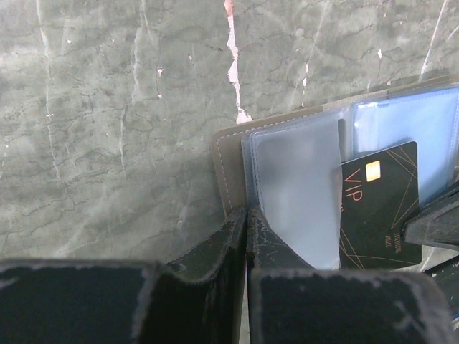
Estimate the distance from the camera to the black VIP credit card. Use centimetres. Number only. 17.7
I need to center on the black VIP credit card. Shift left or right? right
